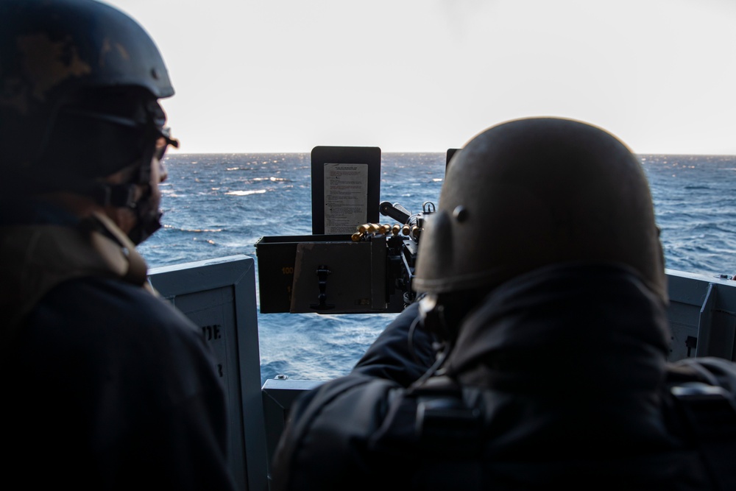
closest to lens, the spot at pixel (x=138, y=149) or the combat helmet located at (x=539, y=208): combat helmet located at (x=539, y=208)
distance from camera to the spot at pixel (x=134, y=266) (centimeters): 82.9
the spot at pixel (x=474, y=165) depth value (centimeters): 83.7
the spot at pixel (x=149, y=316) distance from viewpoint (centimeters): 78.4
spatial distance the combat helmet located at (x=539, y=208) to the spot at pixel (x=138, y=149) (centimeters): 49.0
